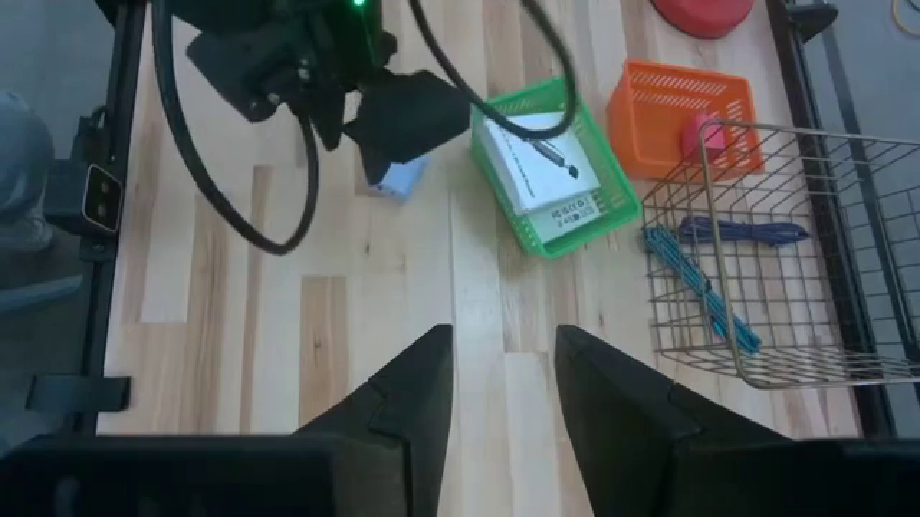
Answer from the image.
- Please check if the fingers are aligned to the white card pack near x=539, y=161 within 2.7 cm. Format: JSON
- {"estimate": false}
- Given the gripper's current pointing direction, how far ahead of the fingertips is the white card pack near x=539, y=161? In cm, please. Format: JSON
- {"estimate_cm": 31.2}
